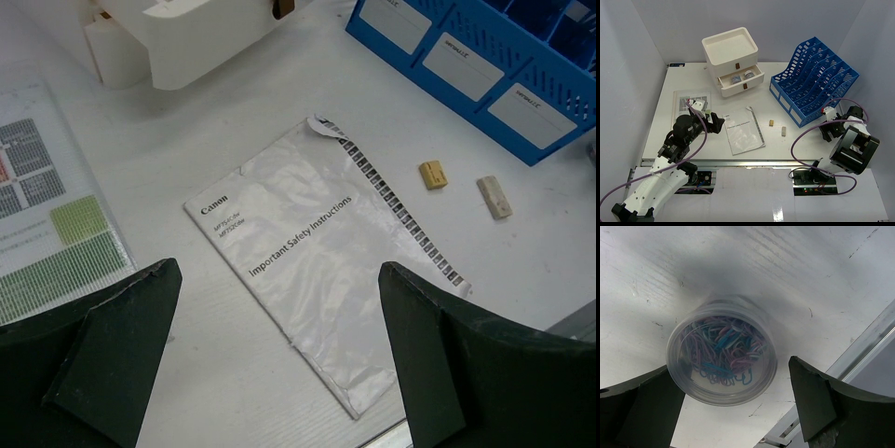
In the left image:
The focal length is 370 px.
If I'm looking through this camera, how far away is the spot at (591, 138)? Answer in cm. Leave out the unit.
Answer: 54.0
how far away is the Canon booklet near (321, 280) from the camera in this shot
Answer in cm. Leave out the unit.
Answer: 36.2
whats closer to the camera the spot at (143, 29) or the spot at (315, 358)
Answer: spot at (143, 29)
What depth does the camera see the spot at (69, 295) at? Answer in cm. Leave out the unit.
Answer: 30.8
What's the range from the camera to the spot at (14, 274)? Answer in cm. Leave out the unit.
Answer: 30.5
